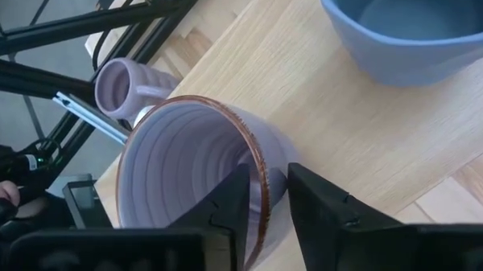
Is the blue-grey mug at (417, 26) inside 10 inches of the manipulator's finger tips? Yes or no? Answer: Yes
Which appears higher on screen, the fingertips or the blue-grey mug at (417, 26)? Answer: The blue-grey mug at (417, 26)
